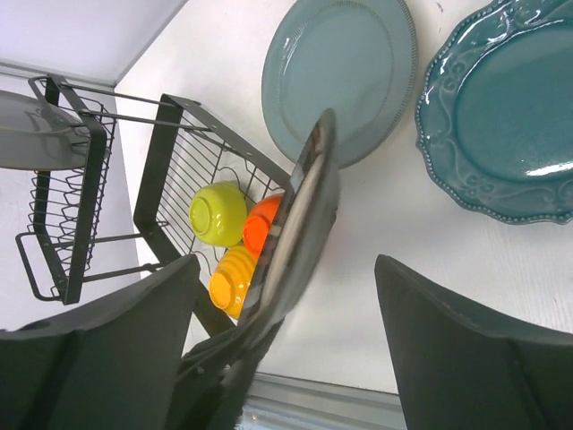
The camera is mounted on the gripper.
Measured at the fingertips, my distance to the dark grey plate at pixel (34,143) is 0.368m.
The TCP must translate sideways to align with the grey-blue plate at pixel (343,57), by 0.067m right.
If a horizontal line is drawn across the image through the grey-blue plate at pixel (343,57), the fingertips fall below it.
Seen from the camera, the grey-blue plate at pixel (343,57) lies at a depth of 0.411m.
